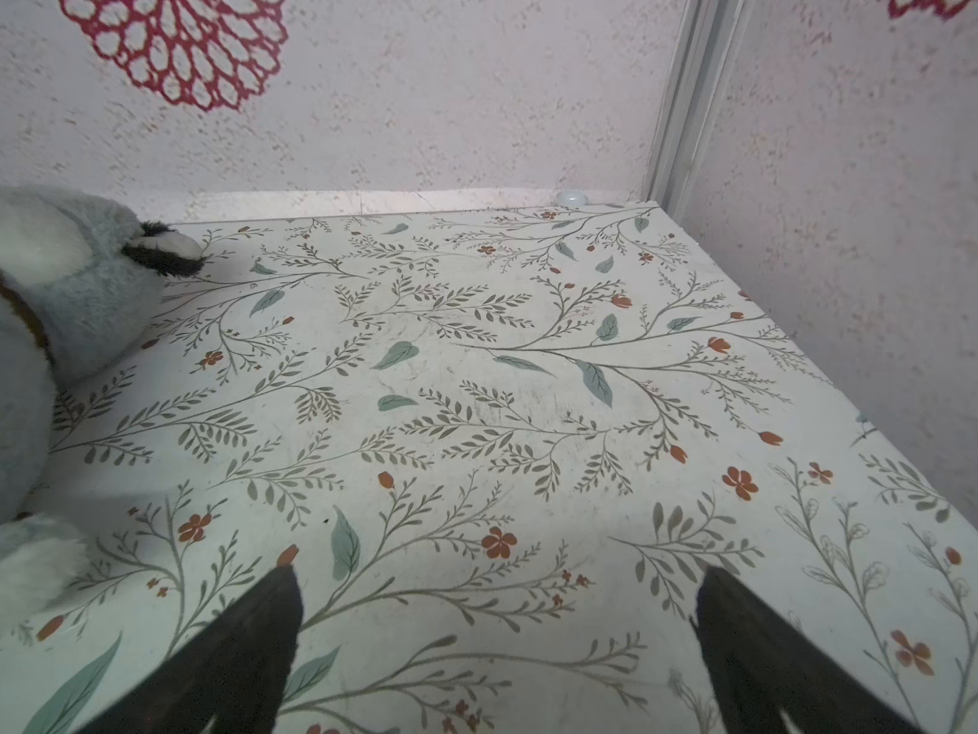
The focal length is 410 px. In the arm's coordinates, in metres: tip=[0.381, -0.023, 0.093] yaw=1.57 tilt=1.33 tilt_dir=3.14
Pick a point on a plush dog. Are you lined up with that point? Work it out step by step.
Plush dog: pixel (42, 266)
Going straight down, the gripper lands at: (499, 696)
Gap right in the image ≈ -0.226 m
Gap up in the image ≈ 0.139 m
Image right, in the arm's axes = (cos(yaw), sin(yaw)) = (cos(1.57), sin(1.57)) = (0.001, 1.000)
Image up, in the arm's axes = (-sin(yaw), cos(yaw)) = (-1.000, 0.001)
Move = gap right × image right + gap up × image up = -0.226 × (0.001, 1.000) + 0.139 × (-1.000, 0.001) = (-0.139, -0.226) m
Goal = tip + move = (0.381, -0.023) + (-0.139, -0.226) = (0.242, -0.249) m
Length of the move = √((-0.139)² + (-0.226)²) = 0.265 m
Lined up (within 0.02 m)? 0.265 ≥ 0.02, so no
